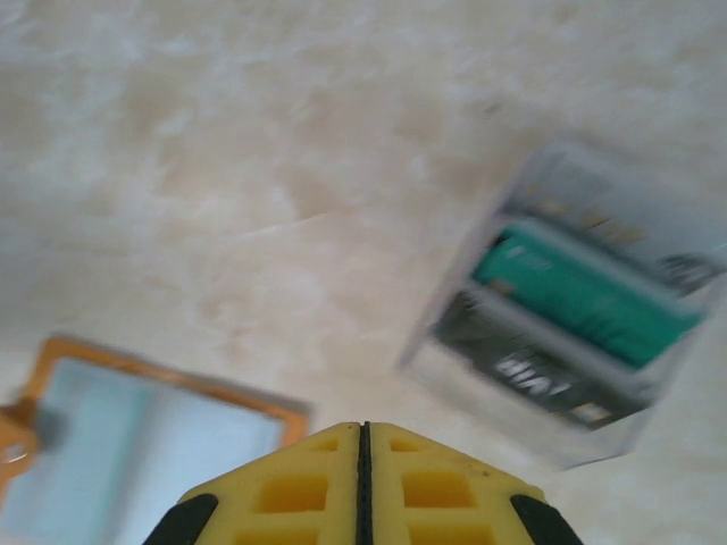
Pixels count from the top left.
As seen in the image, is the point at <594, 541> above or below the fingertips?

below

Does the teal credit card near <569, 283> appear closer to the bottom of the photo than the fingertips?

no

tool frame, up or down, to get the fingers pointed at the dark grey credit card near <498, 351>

down

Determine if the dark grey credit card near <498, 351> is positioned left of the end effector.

no

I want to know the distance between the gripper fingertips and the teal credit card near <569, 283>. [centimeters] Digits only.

14.2

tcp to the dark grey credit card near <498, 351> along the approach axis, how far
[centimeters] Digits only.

10.4

